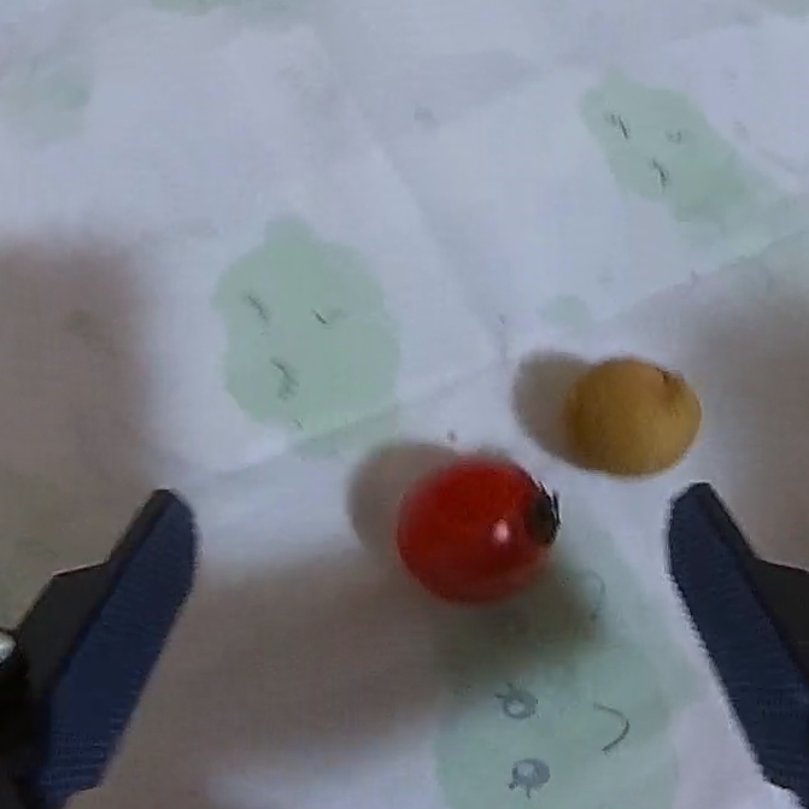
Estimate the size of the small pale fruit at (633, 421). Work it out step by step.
True span ≈ 2.4 cm
Opposite edges: (633, 358), (633, 475)
Span in the image = 475 - 358 = 117 px
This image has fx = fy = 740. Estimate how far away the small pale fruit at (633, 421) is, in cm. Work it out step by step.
Depth = focal length × true span / span in the image = 740 × 2.4 / 117 = 15.2 cm
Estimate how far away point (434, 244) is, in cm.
19.7
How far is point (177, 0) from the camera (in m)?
0.279
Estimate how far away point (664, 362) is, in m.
0.174
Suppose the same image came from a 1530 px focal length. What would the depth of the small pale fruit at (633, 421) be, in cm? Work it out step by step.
Depth = focal length × true span / span in the image = 1530 × 2.4 / 117 = 31.4 cm
